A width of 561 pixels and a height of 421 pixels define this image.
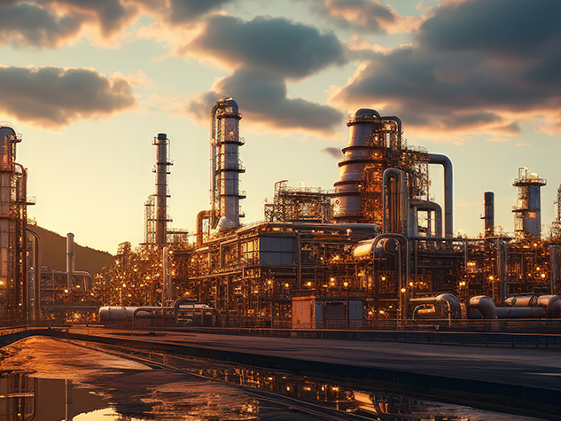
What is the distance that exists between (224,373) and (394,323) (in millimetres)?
43575

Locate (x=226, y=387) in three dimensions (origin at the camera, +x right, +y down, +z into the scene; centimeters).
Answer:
(-110, 358, 1853)

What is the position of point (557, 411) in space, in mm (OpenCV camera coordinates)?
(4251, 3087, 14164)

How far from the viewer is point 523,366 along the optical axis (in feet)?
77.6

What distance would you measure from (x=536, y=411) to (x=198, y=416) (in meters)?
5.17

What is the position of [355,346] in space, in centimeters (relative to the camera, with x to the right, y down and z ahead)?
(339, 612, 4151)

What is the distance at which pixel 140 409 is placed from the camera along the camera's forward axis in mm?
14366

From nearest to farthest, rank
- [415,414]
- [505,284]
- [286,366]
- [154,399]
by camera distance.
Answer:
1. [415,414]
2. [154,399]
3. [286,366]
4. [505,284]

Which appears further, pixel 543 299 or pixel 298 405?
pixel 543 299

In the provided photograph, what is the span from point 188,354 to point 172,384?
16239 mm

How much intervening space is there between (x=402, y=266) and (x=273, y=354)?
4702 centimetres

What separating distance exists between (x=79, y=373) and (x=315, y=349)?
14413 mm

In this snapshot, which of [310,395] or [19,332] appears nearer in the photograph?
[310,395]

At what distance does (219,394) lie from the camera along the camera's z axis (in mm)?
16877

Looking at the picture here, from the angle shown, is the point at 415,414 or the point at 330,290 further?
the point at 330,290

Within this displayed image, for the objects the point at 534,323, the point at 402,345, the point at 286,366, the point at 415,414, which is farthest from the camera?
the point at 534,323

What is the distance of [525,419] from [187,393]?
6.80 m

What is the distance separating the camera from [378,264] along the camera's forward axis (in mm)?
75215

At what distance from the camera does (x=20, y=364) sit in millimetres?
27733

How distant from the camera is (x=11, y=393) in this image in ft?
55.6

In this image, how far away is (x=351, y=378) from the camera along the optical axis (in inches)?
849

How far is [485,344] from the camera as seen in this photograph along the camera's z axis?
45718 mm

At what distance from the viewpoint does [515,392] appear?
1620cm
